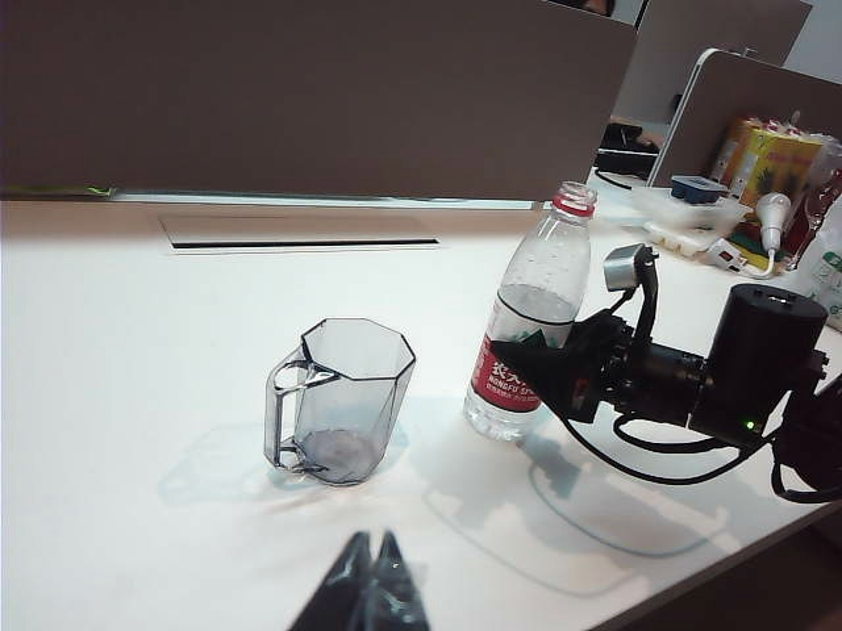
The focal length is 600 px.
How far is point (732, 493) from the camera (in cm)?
54.7
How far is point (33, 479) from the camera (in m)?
0.398
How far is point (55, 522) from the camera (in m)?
0.375
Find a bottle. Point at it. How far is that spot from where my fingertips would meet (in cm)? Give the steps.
Where the fingertips would meet: at (373, 556), depth ≈ 9.5 cm
Bottle: at (545, 279), depth ≈ 46.6 cm
Ahead = object depth − fingertip depth = 46.6 − 9.5 = 37.1 cm
Right of the fingertips ≈ 9.8 cm
Down from the fingertips ≈ -6.7 cm
Total distance = √(ahead² + right² + down²) = √(37.1² + 9.8² + (-6.7)²) = 39.0 cm
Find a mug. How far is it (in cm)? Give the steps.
Pixel: (355, 364)
Edge pixels: (307, 472), (359, 318)
Apparent size = √((359 − 307)² + (472 − 318)²) = 163 px
Physical size ≈ 12.1 cm
Distance from the camera = focal length × physical size / apparent size = 600 × 12.1 / 163 = 44.5 cm
